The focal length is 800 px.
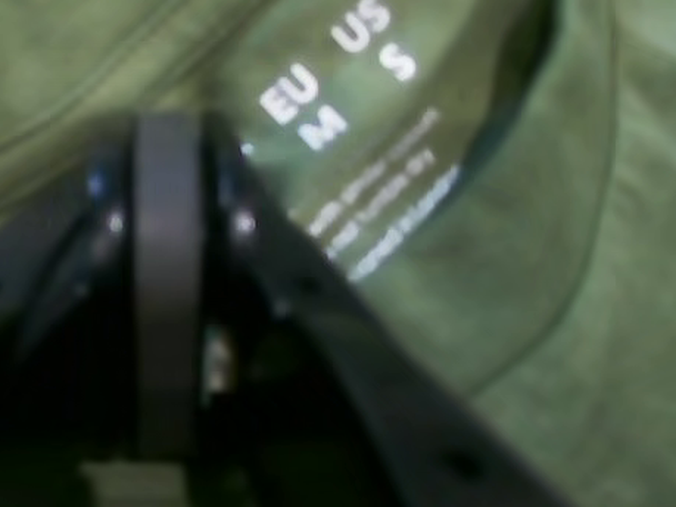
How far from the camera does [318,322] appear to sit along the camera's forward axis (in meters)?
0.08

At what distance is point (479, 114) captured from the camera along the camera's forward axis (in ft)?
0.47

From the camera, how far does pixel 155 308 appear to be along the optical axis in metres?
0.10

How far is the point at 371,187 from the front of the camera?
13.4cm

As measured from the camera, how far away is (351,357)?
0.08 m

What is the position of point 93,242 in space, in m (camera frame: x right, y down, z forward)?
(-0.028, -0.001, 0.089)

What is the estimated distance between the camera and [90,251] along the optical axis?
0.289 ft

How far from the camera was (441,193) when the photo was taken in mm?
138

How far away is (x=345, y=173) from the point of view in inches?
5.18

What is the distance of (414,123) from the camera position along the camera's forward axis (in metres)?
0.14
